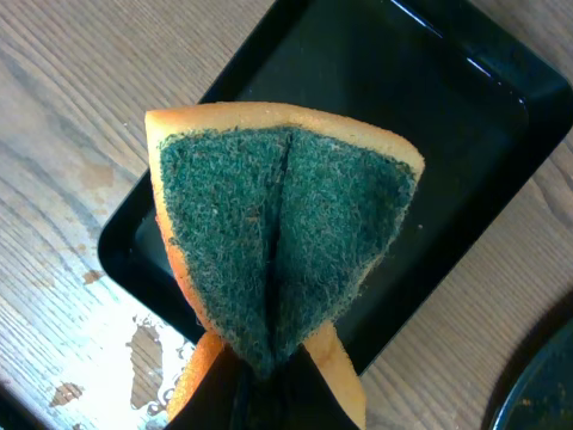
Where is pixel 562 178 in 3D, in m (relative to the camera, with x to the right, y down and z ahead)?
(0.192, -0.025, 0.279)

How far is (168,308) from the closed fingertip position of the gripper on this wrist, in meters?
0.18

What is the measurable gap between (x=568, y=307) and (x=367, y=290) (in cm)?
14.4

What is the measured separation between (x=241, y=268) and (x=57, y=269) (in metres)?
0.27

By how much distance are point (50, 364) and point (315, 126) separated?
31.0 cm

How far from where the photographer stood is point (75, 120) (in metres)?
0.28

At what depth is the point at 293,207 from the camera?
0.08 meters

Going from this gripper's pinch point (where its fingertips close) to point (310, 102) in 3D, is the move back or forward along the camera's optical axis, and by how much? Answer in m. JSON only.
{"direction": "forward", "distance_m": 0.178}

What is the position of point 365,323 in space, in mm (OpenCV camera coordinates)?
(56, 77, 279)

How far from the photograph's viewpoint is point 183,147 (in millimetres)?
72

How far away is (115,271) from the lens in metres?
0.25

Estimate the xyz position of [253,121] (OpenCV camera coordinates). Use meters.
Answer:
(-0.007, -0.018, 0.076)

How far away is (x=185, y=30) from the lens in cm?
27.2

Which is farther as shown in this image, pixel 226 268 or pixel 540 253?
pixel 540 253

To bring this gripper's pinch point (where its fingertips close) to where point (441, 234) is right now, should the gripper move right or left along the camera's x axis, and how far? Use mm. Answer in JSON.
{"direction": "right", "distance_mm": 113}

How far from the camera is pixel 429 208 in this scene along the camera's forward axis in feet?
0.91

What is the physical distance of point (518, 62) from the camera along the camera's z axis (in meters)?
0.24

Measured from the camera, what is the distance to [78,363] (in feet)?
0.94

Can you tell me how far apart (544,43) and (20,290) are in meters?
0.42

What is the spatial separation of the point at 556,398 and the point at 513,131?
7.45 inches

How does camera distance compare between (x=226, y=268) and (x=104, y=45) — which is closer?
(x=226, y=268)

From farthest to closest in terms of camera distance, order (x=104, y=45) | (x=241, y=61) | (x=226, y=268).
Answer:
1. (x=104, y=45)
2. (x=241, y=61)
3. (x=226, y=268)

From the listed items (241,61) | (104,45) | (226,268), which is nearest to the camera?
(226,268)

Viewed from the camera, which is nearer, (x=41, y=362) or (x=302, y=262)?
(x=302, y=262)

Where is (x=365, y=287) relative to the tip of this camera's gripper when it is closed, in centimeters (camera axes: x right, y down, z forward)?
(6.2, 1.7, 18.4)

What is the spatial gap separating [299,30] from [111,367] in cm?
28.3

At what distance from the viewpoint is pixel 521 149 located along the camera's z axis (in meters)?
0.27
